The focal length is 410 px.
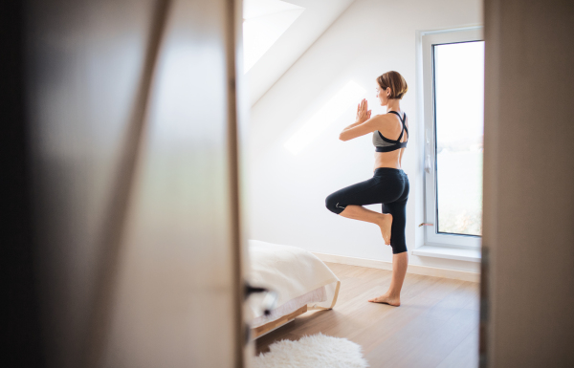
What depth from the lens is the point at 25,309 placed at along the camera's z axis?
2.36ft

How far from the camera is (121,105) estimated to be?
0.80 metres

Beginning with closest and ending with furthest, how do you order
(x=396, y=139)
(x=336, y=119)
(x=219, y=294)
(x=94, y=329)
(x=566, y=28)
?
(x=566, y=28), (x=94, y=329), (x=219, y=294), (x=396, y=139), (x=336, y=119)

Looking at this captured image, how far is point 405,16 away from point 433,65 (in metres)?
0.47

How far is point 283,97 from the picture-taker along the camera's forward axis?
4215 mm

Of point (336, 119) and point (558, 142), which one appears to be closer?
point (558, 142)

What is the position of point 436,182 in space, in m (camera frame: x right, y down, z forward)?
(1.30, -0.02, 3.56)

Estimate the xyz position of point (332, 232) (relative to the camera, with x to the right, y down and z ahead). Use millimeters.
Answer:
(438, 470, 3957)

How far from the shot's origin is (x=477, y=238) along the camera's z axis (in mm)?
3418

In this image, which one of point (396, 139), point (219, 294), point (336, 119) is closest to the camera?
point (219, 294)

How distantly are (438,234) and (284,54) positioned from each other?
2149 millimetres

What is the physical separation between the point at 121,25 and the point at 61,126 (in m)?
0.23

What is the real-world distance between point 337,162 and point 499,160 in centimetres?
321

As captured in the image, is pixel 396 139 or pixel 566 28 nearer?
pixel 566 28

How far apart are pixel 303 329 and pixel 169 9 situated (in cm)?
196

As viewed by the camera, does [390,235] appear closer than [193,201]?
No

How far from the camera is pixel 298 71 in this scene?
410 centimetres

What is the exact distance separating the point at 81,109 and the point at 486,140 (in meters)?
0.71

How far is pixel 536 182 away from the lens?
2.14 ft

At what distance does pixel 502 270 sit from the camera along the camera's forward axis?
674 millimetres

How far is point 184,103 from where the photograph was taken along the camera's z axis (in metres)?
0.88

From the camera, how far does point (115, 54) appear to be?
0.79 metres

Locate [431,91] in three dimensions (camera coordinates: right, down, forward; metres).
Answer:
(1.23, -0.79, 3.49)
